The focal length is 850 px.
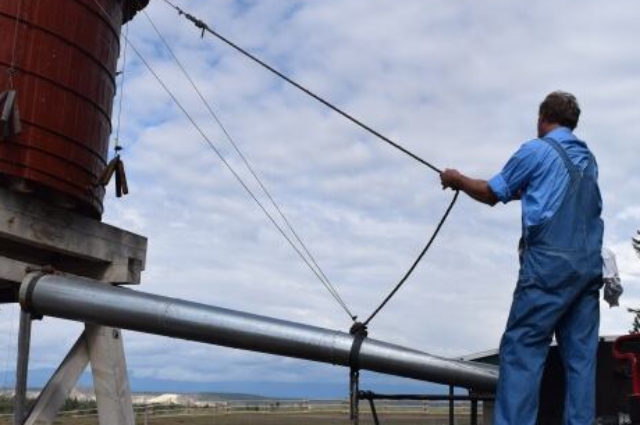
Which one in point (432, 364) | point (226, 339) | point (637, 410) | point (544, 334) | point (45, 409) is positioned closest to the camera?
point (637, 410)

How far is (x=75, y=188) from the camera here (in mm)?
7874

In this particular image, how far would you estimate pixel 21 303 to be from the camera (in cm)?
712

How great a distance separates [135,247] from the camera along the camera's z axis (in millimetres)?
8667

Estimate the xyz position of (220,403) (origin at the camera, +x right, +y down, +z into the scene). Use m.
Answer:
(-6.99, 13.40, 59.92)

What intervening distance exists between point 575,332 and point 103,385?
16.9 ft

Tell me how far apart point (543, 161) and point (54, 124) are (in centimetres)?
493

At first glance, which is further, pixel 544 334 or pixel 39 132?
pixel 39 132

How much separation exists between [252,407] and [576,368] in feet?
168

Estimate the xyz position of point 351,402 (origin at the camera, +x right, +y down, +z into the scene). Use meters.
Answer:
(0.18, 1.07, 4.84)

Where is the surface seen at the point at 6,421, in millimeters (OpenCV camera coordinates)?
(-13016, 8678, 35200)

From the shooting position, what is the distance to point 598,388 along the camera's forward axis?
16.7ft

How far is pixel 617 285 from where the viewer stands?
4491mm

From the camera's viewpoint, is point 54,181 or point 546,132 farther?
point 54,181

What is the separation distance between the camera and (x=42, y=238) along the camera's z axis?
752 centimetres

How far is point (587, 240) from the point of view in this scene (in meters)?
4.36

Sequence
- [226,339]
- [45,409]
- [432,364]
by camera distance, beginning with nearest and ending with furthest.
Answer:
[432,364]
[226,339]
[45,409]

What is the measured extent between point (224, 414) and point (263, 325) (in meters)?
46.4

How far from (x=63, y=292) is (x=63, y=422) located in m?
31.7

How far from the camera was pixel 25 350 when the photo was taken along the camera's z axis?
9.43 meters

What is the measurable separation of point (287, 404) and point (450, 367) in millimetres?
51362

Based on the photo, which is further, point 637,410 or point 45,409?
point 45,409

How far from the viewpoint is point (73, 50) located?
7983 mm
